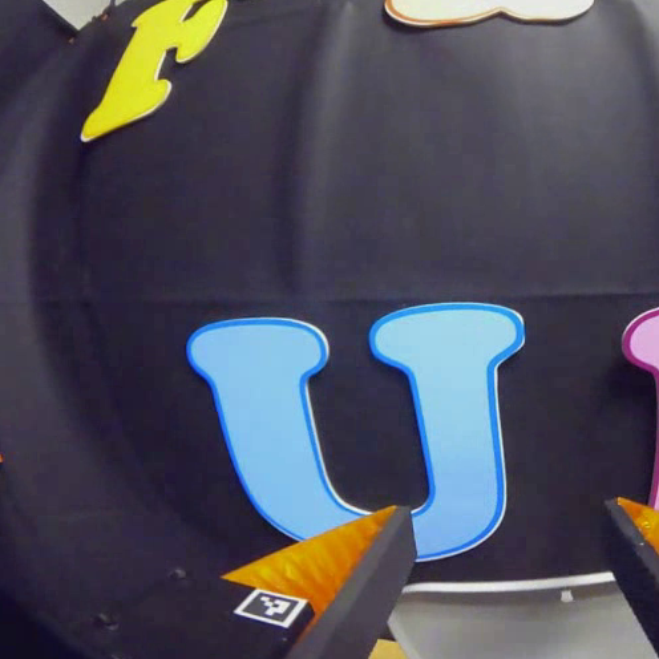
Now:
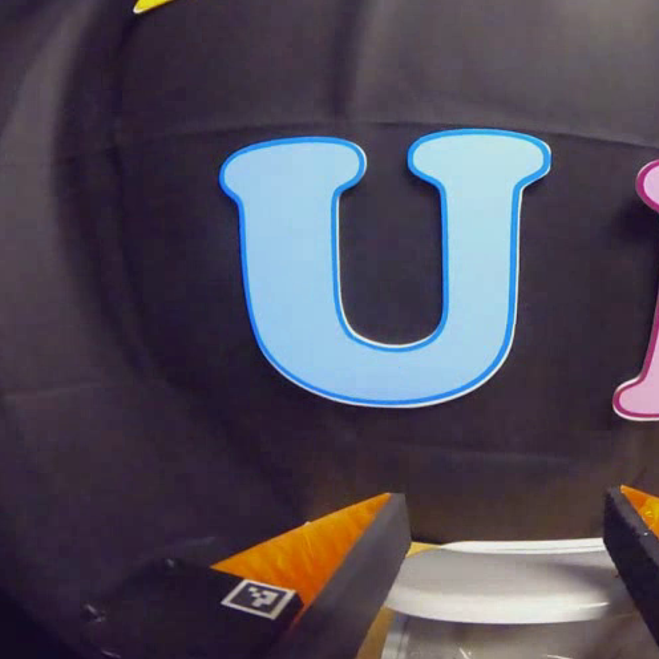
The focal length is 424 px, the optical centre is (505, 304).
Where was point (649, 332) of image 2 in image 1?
[649, 488]
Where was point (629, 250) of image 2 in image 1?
[620, 406]
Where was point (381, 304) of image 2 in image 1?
[370, 477]
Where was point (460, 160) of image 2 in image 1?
[426, 341]
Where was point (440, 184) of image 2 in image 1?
[408, 369]
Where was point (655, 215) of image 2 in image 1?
[646, 375]
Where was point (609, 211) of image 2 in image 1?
[595, 371]
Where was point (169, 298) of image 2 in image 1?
[164, 458]
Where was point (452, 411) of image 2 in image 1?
[457, 570]
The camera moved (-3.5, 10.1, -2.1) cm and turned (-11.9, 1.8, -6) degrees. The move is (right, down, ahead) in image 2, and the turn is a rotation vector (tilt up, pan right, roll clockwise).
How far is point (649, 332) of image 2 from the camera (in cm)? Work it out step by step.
Match in image 1: (649, 488)
Lens distortion: too large to triangulate
Depth by eye ≈ 41.7 cm
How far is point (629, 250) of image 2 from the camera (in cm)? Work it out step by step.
Match in image 1: (620, 406)
Lens distortion: too large to triangulate
Depth by eye ≈ 39.5 cm
